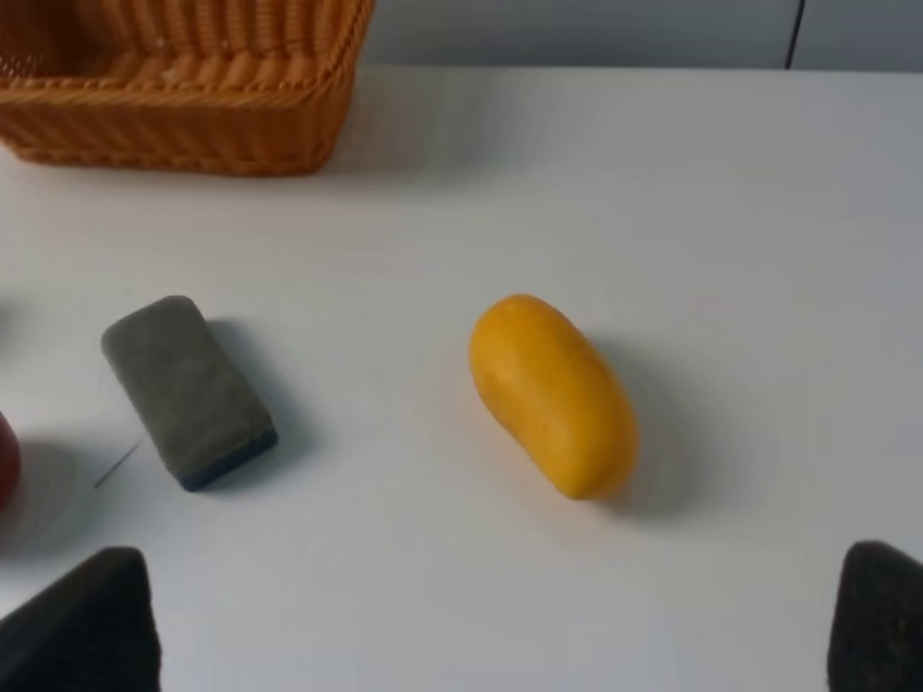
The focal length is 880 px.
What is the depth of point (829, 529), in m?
0.408
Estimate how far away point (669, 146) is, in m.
0.581
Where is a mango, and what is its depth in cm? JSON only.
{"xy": [553, 394], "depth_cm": 39.2}
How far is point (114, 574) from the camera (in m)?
0.103
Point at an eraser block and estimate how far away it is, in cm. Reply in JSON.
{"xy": [188, 388], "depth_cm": 44.4}
